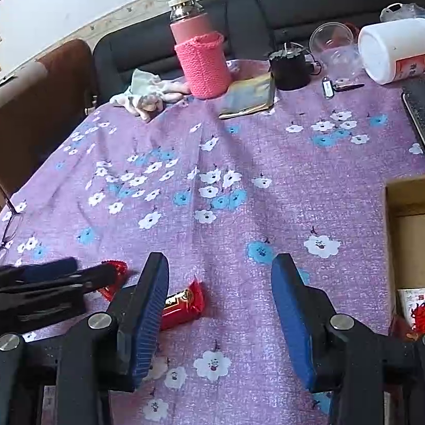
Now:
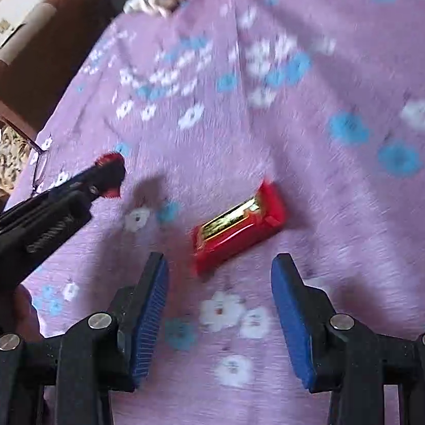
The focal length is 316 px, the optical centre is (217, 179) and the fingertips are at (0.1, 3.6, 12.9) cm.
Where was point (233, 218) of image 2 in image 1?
[168, 303]
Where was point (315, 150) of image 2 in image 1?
[236, 264]
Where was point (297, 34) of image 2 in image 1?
[243, 169]
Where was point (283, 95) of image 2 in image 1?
[221, 218]
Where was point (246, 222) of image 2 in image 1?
[177, 306]
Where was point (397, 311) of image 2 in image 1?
[273, 376]
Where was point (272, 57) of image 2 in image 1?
[220, 185]
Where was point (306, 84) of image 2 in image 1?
[239, 213]
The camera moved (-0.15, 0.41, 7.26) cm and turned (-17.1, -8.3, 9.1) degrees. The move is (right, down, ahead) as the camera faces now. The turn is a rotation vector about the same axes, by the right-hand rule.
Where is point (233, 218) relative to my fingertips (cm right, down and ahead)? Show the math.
Same point in image 1: (168, 303)
Lens distortion: too large to triangulate
Depth by eye ≈ 17.4 cm
Right of the camera = (x − centre x) × depth ÷ focal length = (233 − 217) × 17.4 ÷ 316 = 0.9 cm
Down from the camera = (y − centre y) × depth ÷ focal length = (218 − 179) × 17.4 ÷ 316 = 2.1 cm
Offset = (right, down, depth) − fingertips = (0.9, 2.1, 17.4) − (0.1, 3.6, 12.9) = (0.8, -1.5, 4.5) cm
Is that point where the fingertips would close? no
